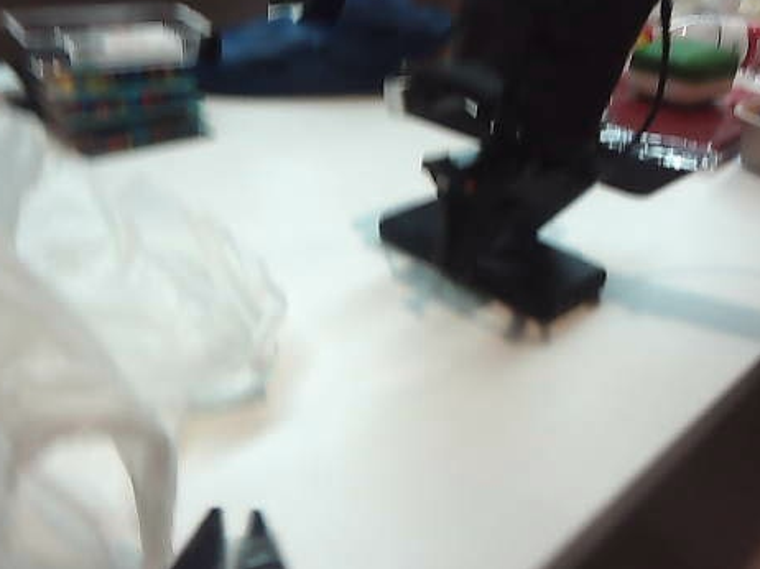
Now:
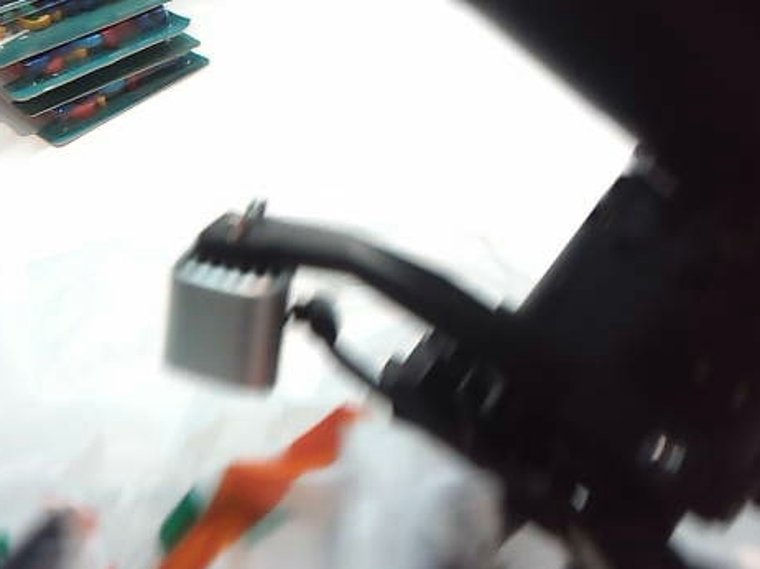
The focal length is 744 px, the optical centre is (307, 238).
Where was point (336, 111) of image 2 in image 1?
[294, 171]
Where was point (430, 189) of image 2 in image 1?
[340, 218]
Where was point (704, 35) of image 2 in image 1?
moved
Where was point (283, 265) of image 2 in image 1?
moved
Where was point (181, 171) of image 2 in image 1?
[167, 183]
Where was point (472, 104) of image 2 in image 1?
[396, 183]
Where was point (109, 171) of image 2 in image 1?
[116, 175]
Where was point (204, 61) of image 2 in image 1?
[212, 133]
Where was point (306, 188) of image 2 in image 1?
[252, 204]
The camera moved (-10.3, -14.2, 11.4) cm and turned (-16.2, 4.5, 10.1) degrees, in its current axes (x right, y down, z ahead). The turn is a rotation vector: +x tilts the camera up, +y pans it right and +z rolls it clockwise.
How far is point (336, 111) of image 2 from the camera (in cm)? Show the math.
Same point in image 1: (294, 171)
Lens distortion: small
With the camera's turn undone = (294, 171) rotated by (16.2, -4.5, -10.1) degrees = (200, -44)
Shift in y = -44 - 111 = -155 px
Pixels from centre = -44 - 238 = -282 px
Depth = (focal length * move down - pixels from centre * move ahead) / shift = (744 * (-14.2) - (-282) * 11.4) / (-155) = (-10564.8 - (-3214.8)) / (-155) = -7350 / (-155) = 47.4 cm
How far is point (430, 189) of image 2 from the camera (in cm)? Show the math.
Same point in image 1: (340, 218)
Lens distortion: small
With the camera's turn undone = (340, 218) rotated by (16.2, -4.5, -10.1) degrees = (258, 0)
Shift in y = 0 - 189 = -189 px
Pixels from centre = 0 - 238 = -238 px
Depth = (focal length * move down - pixels from centre * move ahead) / shift = (744 * (-14.2) - (-238) * 11.4) / (-189) = (-10564.8 - (-2713.2)) / (-189) = -7851.6 / (-189) = 41.5 cm
